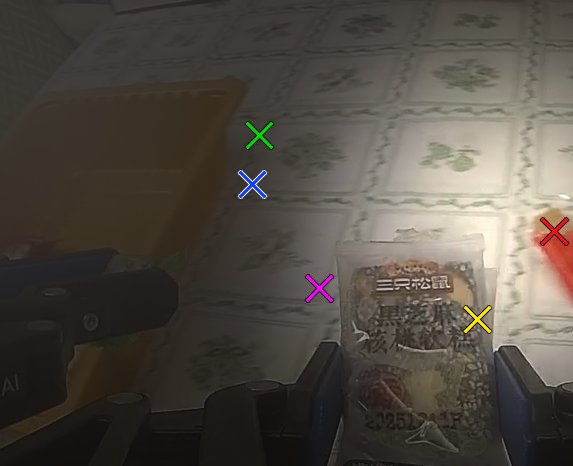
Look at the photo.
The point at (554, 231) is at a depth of 33.5 centimetres.
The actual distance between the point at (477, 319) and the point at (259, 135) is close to 37.1 centimetres.
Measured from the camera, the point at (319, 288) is 37.5 centimetres away.
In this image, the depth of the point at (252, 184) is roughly 45.6 centimetres.
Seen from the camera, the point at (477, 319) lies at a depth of 13.8 centimetres.
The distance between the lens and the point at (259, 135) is 49.1 centimetres.
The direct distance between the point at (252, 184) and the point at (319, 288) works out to 11.4 centimetres.
